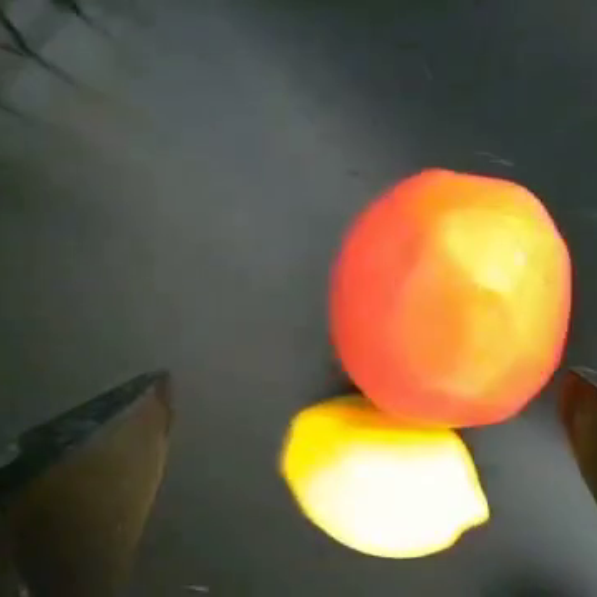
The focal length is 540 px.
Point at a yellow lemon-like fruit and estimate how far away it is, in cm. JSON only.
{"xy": [378, 473], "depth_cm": 17.6}
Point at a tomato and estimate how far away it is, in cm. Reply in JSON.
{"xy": [450, 281], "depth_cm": 14.9}
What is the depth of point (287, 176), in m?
0.220
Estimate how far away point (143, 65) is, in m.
0.230
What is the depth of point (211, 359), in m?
0.232
